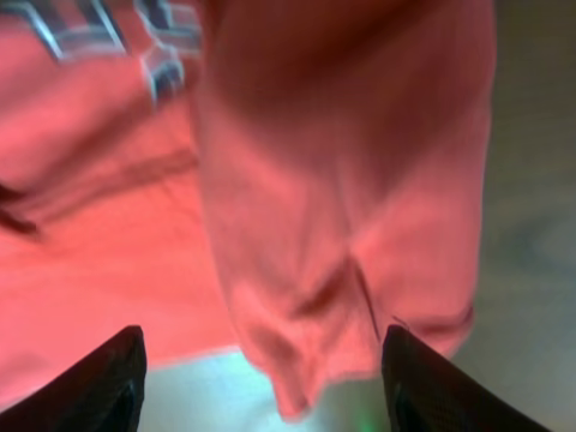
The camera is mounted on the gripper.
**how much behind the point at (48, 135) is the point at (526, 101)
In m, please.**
0.030 m

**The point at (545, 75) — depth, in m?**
0.178 m

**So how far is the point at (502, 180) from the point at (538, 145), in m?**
0.022 m

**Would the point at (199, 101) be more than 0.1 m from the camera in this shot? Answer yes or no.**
yes

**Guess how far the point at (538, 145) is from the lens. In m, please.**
0.192 m

